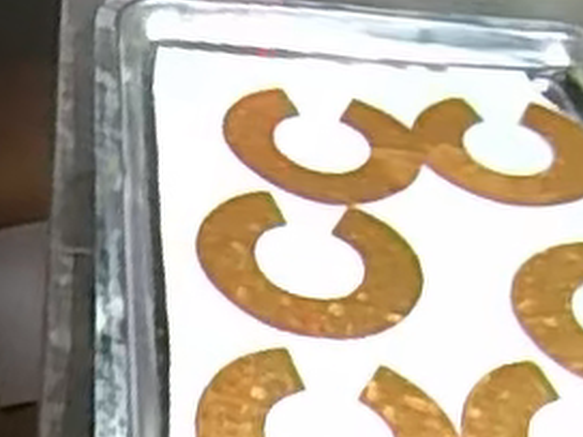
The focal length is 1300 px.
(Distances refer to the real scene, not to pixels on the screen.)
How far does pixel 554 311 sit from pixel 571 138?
0.417ft

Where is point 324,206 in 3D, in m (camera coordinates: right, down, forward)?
(0.013, -0.005, 0.518)

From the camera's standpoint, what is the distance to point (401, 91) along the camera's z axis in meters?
0.601

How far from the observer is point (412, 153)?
1.834 ft

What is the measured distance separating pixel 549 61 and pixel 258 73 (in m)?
0.147

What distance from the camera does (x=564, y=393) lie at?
0.447m

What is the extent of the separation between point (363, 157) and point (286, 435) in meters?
0.174

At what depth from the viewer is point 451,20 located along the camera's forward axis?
2.065 feet

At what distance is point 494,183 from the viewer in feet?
1.812

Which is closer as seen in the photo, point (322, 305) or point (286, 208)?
point (322, 305)

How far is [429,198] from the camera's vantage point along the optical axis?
1.753 feet

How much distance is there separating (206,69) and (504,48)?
0.149 m

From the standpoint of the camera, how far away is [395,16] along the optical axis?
0.624 metres

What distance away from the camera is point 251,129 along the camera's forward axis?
0.557 m

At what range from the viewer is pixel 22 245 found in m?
1.273

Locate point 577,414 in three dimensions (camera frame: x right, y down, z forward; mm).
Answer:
(96, 66, 440)

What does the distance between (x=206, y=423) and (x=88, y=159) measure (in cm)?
13.7

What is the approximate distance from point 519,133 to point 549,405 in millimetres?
177

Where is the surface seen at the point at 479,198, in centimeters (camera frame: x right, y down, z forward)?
(7.8, -0.9, 54.2)
